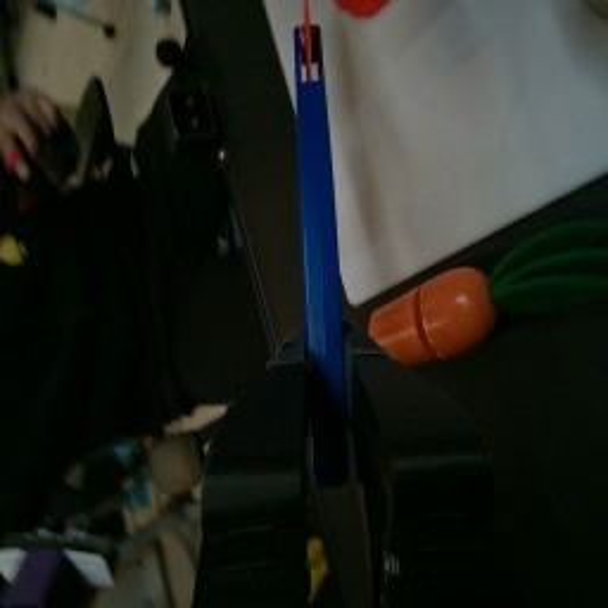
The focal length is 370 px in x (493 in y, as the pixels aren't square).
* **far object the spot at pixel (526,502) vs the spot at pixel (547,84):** The spot at pixel (526,502)
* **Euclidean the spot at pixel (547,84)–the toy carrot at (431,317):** 4.2 inches
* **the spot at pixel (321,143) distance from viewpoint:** 5.1 inches
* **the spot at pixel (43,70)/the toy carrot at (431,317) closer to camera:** The toy carrot at (431,317)
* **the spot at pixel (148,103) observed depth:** 74.9 inches
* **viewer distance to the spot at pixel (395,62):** 9.6 inches
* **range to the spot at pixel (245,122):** 14.0 inches
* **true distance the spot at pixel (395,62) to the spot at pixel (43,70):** 150.8 inches
